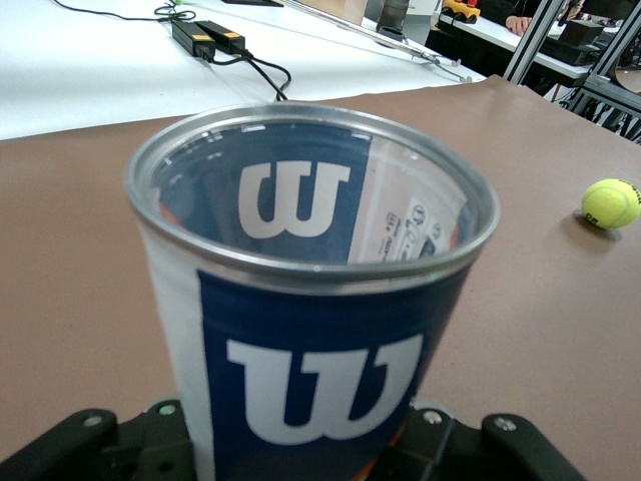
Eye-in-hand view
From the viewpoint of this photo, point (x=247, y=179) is 132 mm away.
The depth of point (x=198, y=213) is 120 mm.
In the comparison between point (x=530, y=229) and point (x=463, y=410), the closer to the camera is point (x=463, y=410).
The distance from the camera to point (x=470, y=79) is 966 mm.
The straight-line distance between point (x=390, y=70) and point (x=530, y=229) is 582 mm.
